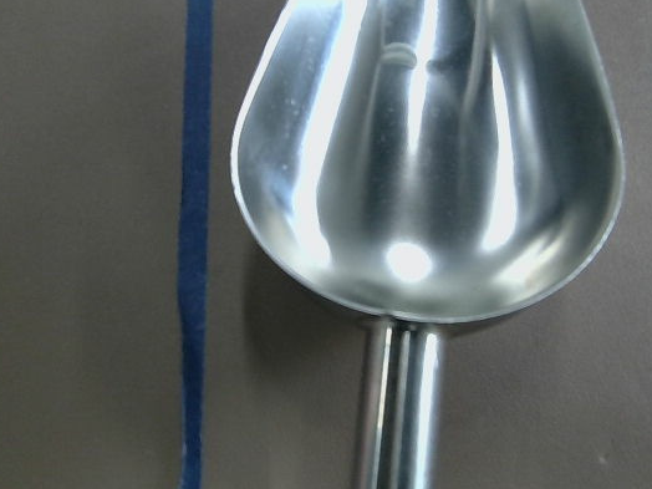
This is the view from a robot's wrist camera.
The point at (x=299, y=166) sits 7.0 in from the camera.
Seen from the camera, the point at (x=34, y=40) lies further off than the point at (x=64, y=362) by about 1.1 in.
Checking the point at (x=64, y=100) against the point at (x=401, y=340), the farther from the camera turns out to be the point at (x=64, y=100).
